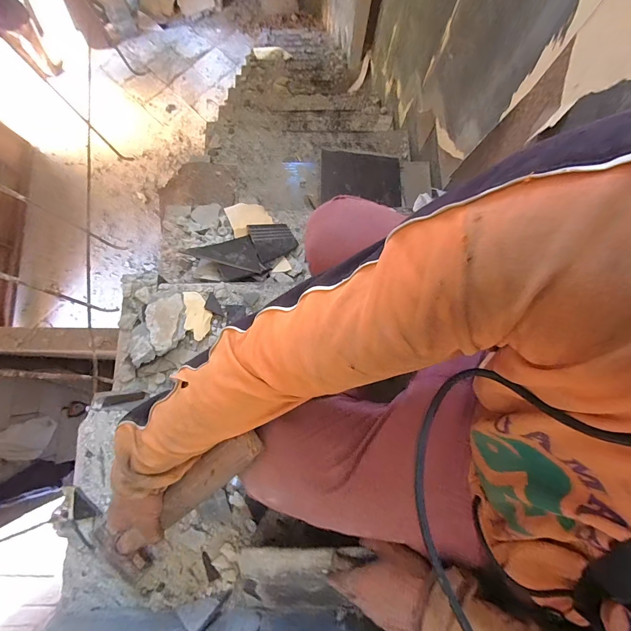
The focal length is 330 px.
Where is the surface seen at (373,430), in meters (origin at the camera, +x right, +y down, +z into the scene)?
(0.064, 0.127, 0.375)

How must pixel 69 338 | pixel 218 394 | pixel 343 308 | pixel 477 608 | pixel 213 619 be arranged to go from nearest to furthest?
1. pixel 343 308
2. pixel 218 394
3. pixel 477 608
4. pixel 213 619
5. pixel 69 338

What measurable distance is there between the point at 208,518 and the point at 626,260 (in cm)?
59.3

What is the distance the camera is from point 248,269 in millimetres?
835

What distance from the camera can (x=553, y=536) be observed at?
28.3cm

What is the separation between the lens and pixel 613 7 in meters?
0.511

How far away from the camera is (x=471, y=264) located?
163mm

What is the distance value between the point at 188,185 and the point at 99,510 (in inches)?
40.25

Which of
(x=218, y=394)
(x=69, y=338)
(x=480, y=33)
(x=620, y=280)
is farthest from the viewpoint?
(x=69, y=338)

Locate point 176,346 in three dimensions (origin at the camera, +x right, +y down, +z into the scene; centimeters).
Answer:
(-29.6, 6.4, 69.5)

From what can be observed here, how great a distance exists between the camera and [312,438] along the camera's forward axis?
36.2 cm

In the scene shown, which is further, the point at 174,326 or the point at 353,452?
the point at 174,326

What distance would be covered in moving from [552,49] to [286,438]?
82.1 centimetres

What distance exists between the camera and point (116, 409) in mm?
549

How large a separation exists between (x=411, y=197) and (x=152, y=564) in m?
1.213

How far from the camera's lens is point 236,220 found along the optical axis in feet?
3.046

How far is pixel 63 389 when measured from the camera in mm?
2099

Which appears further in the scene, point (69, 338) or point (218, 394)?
point (69, 338)

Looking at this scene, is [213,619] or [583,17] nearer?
[213,619]

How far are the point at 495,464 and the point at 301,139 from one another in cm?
137.7

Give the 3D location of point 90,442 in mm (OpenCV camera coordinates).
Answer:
(-367, 206, 534)

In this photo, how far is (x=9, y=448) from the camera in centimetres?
180.0

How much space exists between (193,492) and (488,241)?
0.383m
